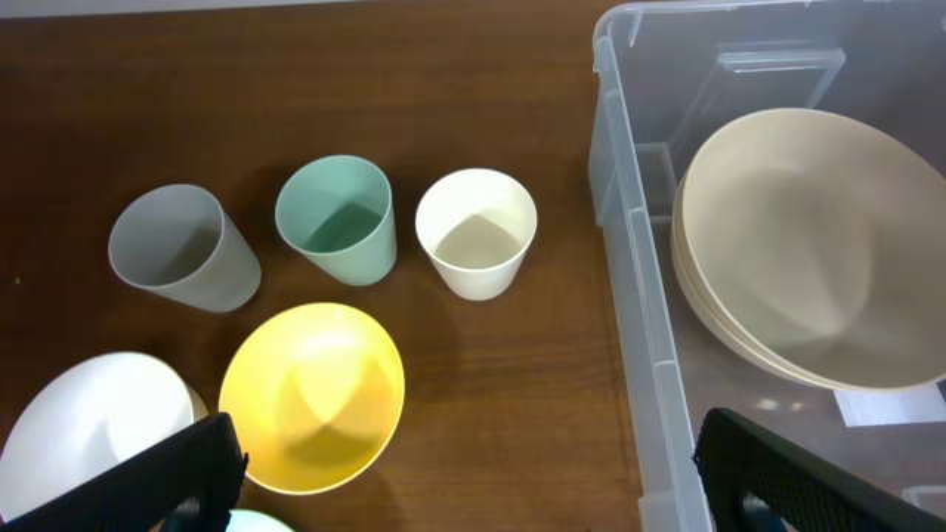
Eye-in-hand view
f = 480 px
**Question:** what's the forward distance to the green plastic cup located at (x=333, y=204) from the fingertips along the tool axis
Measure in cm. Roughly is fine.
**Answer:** 28

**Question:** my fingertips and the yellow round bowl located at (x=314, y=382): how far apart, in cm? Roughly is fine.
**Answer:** 28

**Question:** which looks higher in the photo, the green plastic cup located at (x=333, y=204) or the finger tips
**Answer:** the green plastic cup located at (x=333, y=204)

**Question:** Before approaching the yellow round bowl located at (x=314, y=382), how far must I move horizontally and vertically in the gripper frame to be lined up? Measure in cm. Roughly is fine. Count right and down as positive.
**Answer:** -12, 16

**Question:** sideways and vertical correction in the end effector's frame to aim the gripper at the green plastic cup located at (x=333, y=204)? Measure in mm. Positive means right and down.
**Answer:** -109, 47

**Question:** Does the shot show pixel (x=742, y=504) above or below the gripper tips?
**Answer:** below

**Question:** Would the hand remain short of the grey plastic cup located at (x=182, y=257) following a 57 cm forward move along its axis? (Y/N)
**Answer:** N

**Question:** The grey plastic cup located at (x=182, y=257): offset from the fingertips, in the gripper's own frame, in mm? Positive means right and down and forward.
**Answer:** -221, 80, 255

